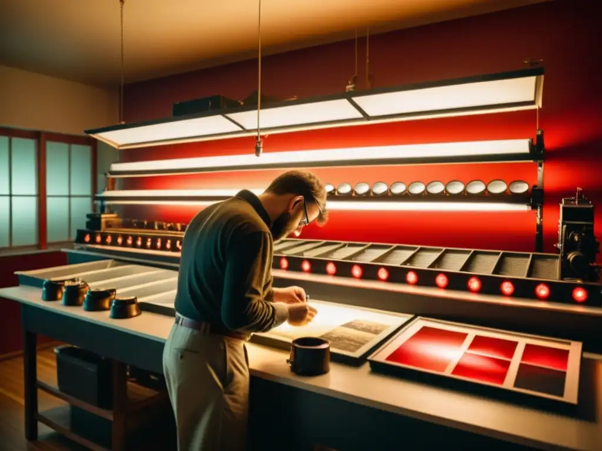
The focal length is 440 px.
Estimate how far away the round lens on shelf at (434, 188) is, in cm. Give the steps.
Edge pixels: (426, 187), (444, 187)
True span ≈ 11.2 cm
Span in pixels = 444 - 426 = 18 px
Distance from the camera = focal length · true span / span in pixels = 440 · 11.2 / 18 = 273.8 cm
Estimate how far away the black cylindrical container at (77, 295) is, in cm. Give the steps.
Edge pixels: (63, 289), (89, 289)
True span ≈ 15.0 cm
Span in pixels = 89 - 63 = 26 px
Distance from the camera = focal length · true span / span in pixels = 440 · 15.0 / 26 = 253.8 cm
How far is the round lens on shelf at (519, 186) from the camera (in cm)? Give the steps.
Edge pixels: (508, 187), (528, 187)
True span ≈ 11.3 cm
Span in pixels = 528 - 508 = 20 px
Distance from the camera = focal length · true span / span in pixels = 440 · 11.3 / 20 = 248.6 cm
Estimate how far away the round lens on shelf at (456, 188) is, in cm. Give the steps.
Edge pixels: (445, 187), (465, 187)
True span ≈ 11.6 cm
Span in pixels = 465 - 445 = 20 px
Distance from the camera = focal length · true span / span in pixels = 440 · 11.6 / 20 = 255.2 cm
